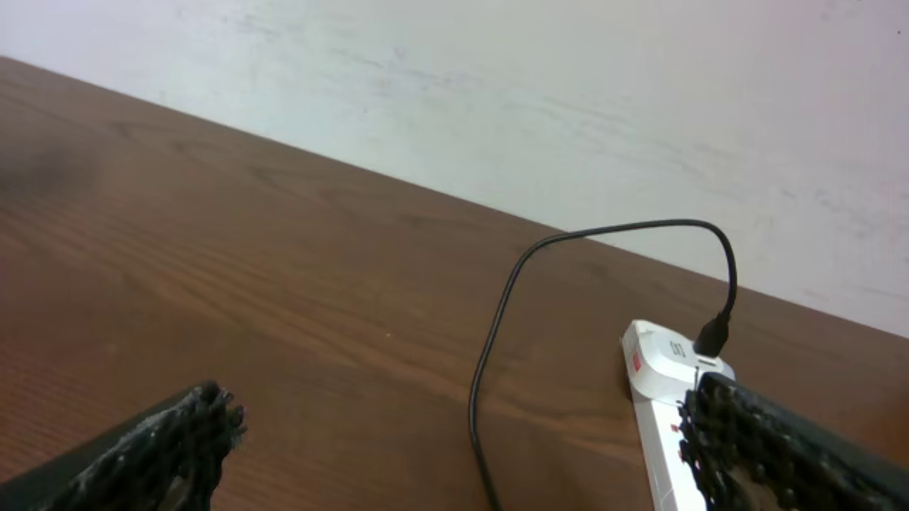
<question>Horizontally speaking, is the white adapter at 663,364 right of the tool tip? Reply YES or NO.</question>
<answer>YES</answer>
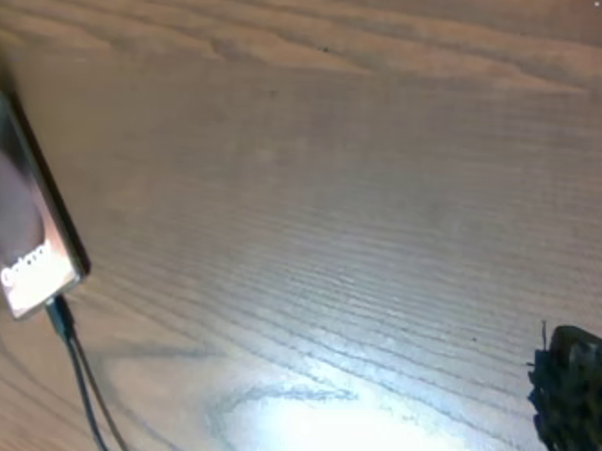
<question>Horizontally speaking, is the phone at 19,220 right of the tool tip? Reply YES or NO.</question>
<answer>NO</answer>
